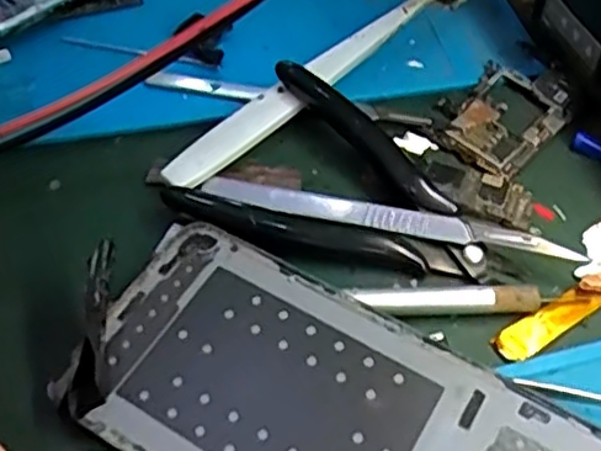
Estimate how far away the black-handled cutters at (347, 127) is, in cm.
26.1
